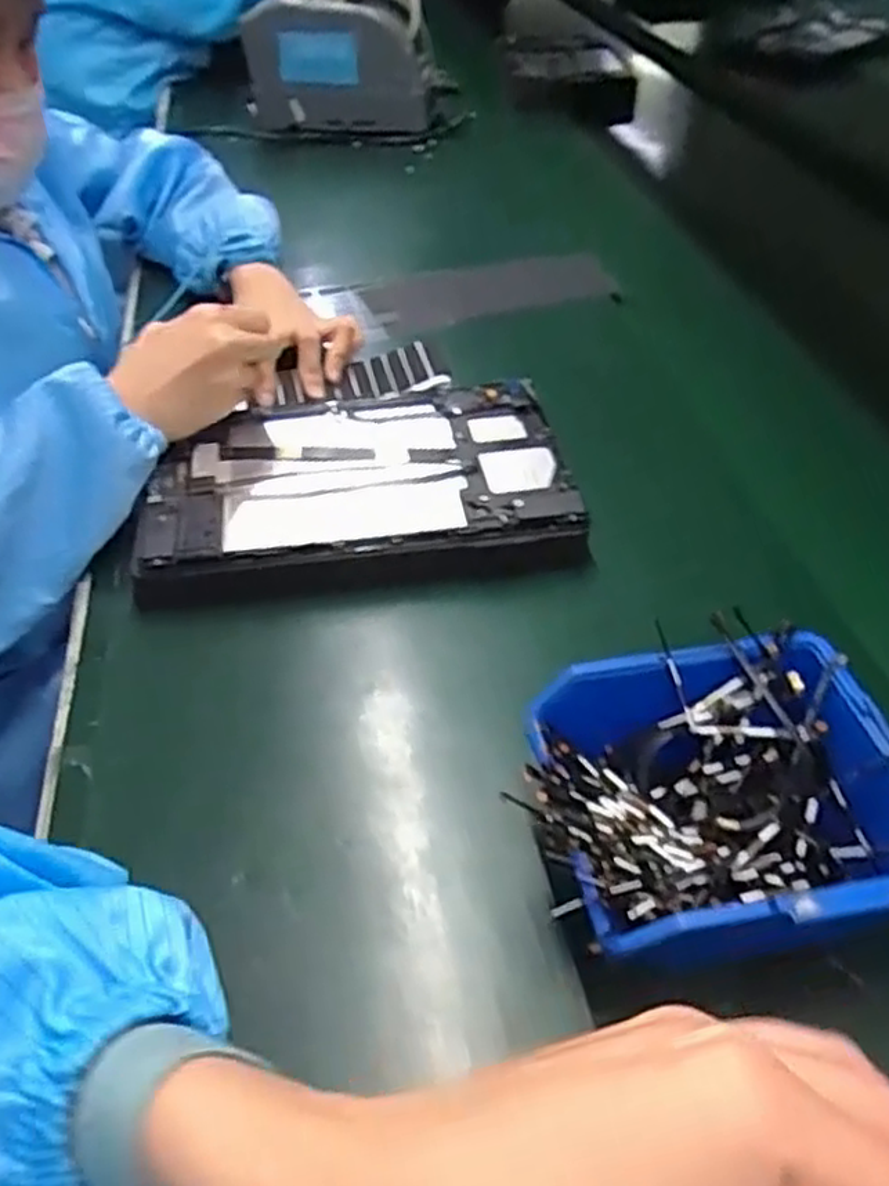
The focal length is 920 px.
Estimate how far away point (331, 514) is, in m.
0.526
